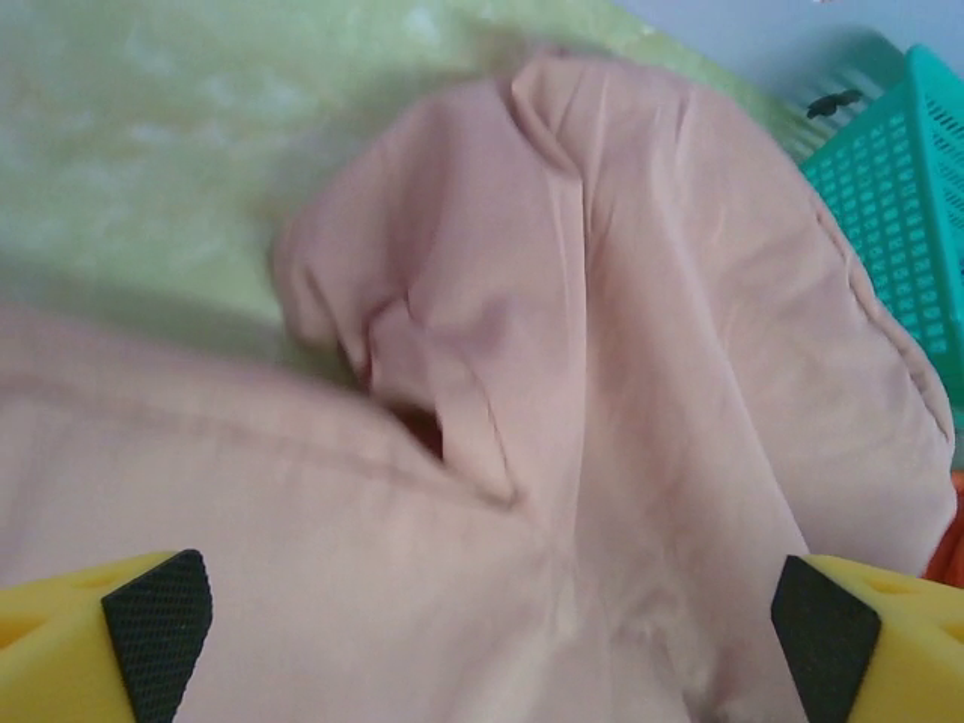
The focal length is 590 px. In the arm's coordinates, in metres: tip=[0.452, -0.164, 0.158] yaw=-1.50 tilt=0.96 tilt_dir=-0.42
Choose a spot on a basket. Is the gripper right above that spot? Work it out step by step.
Basket: at (889, 173)
Going straight down, the gripper lands at: (272, 539)
Error right in the picture ≈ 0.353 m
Error up in the picture ≈ 0.238 m
Picture right, in the arm's axes = (cos(yaw), sin(yaw)) = (cos(-1.50), sin(-1.50)) = (0.071, -0.997)
Picture up, in the arm's axes = (-sin(yaw), cos(yaw)) = (0.997, 0.071)
Move = error right * picture right + error up * picture up = 0.353 * (0.071, -0.997) + 0.238 * (0.997, 0.071) = (0.262, -0.335) m
Target = tip + move = (0.452, -0.164) + (0.262, -0.335) = (0.714, -0.499) m
Distance to move = sqrt(0.262^2 + (-0.335)^2) = 0.425 m
Lined up (within 0.02 m)? 0.425 >= 0.02, so no
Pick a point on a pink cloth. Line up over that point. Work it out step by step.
Pink cloth: at (574, 262)
Going straight down, the gripper lands at: (272, 539)
Error right in the picture ≈ 0.094 m
Error up in the picture ≈ 0.110 m
Picture right, in the arm's axes = (cos(yaw), sin(yaw)) = (cos(-1.50), sin(-1.50)) = (0.071, -0.997)
Picture up, in the arm's axes = (-sin(yaw), cos(yaw)) = (0.997, 0.071)
Move = error right * picture right + error up * picture up = 0.094 * (0.071, -0.997) + 0.110 * (0.997, 0.071) = (0.116, -0.086) m
Target = tip + move = (0.452, -0.164) + (0.116, -0.086) = (0.568, -0.250) m
Distance to move = sqrt(0.116^2 + (-0.086)^2) = 0.144 m
Lined up already (within 0.02 m)? 0.144 >= 0.02, so no
